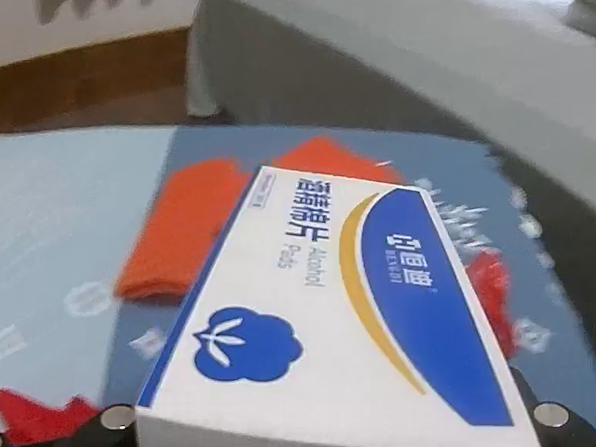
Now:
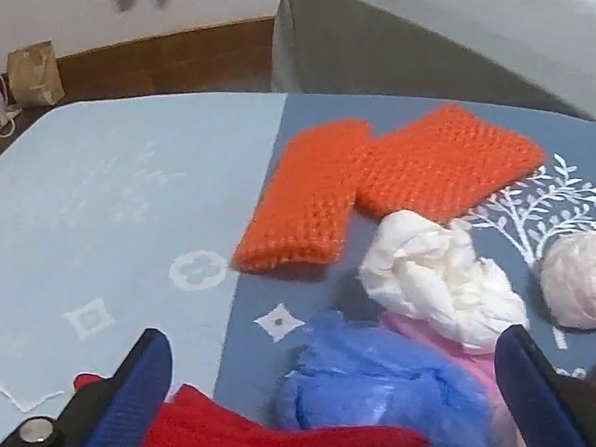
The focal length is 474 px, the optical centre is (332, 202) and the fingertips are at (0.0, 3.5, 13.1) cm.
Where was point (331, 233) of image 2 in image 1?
[192, 265]
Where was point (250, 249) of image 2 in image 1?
[127, 281]
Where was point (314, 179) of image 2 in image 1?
[186, 214]
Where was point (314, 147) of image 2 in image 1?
[189, 184]
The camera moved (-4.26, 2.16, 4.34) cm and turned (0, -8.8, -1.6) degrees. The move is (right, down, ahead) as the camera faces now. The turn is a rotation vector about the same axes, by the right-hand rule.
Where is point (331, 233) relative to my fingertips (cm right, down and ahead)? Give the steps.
Match in image 1: (192, 265)
Lens distortion: too large to triangulate
Estimated depth ~ 24.4 cm
Right of the camera = (x - centre x) * depth / focal length = (331 - 332) * 24.4 / 474 = -0.1 cm
Down from the camera = (y - centre y) * depth / focal length = (233 - 202) * 24.4 / 474 = 1.6 cm
Offset = (right, down, depth) - fingertips = (-0.1, 1.6, 24.4) - (0.0, 3.5, 13.1) = (-0.1, -1.9, 11.3) cm
Is that point where the fingertips would close? no
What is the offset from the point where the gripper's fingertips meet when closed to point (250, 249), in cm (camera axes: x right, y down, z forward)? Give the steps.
Match in image 1: (127, 281)
Lens distortion: too large to triangulate
Estimated depth ~ 25.0 cm
Right of the camera = (x - centre x) * depth / focal length = (250 - 332) * 25.0 / 474 = -4.3 cm
Down from the camera = (y - centre y) * depth / focal length = (249 - 202) * 25.0 / 474 = 2.5 cm
Offset = (right, down, depth) - fingertips = (-4.3, 2.5, 25.0) - (0.0, 3.5, 13.1) = (-4.3, -1.0, 11.9) cm
Is that point where the fingertips would close? no
